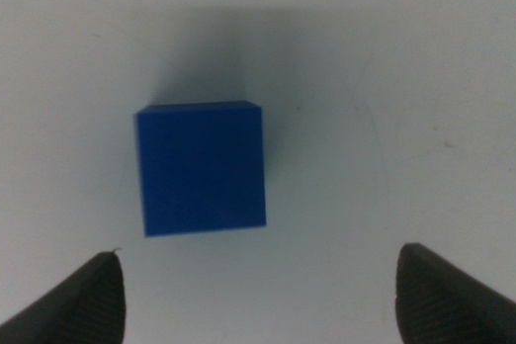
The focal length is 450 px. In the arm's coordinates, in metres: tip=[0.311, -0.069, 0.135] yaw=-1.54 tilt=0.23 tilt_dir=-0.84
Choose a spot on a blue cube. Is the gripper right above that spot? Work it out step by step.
Blue cube: pixel (201, 168)
Where the gripper would land: (228, 211)
Error right in the picture ≈ -0.009 m
Error up in the picture ≈ 0.018 m
Picture right, in the arm's axes = (cos(yaw), sin(yaw)) = (cos(-1.54), sin(-1.54)) = (0.031, -1.000)
Picture up, in the arm's axes = (-sin(yaw), cos(yaw)) = (1.000, 0.031)
Move = error right × picture right + error up × picture up = -0.009 × (0.031, -1.000) + 0.018 × (1.000, 0.031) = (0.018, 0.010) m
Target = tip + move = (0.311, -0.069) + (0.018, 0.010) = (0.329, -0.059) m
Length of the move = √(0.018² + 0.010²) = 0.021 m
Lined up (within 0.02 m)? 0.021 ≥ 0.02, so no
